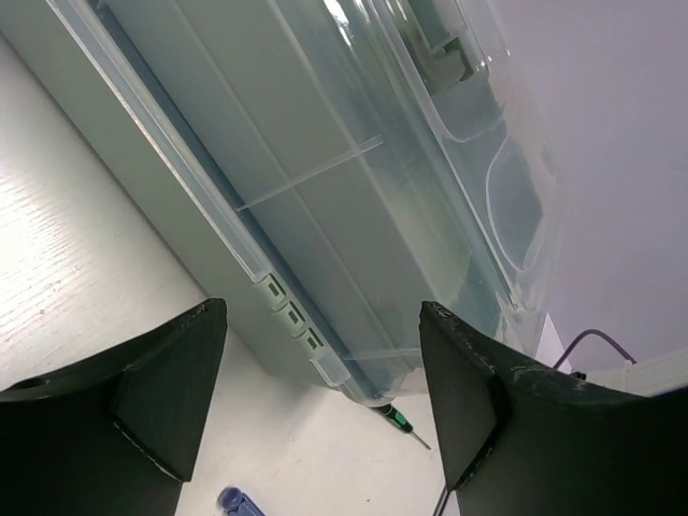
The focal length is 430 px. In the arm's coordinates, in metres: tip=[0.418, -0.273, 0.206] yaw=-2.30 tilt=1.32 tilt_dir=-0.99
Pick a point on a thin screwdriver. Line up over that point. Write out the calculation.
Thin screwdriver: pixel (398, 417)
Spot straight below the gripper: (131, 348)
Gap right in the image ≈ 0.275 m
Gap up in the image ≈ -0.048 m
Image right, in the arm's axes = (cos(yaw), sin(yaw)) = (cos(-2.30), sin(-2.30)) = (-0.666, -0.746)
Image up, in the arm's axes = (-sin(yaw), cos(yaw)) = (0.746, -0.666)
Move = gap right × image right + gap up × image up = 0.275 × (-0.666, -0.746) + (-0.048) × (0.746, -0.666) = (-0.219, -0.173) m
Goal = tip + move = (0.418, -0.273) + (-0.219, -0.173) = (0.199, -0.446) m
Distance to move = √((-0.219)² + (-0.173)²) = 0.279 m
Already lined up (within 0.02 m)? 0.279 ≥ 0.02, so no
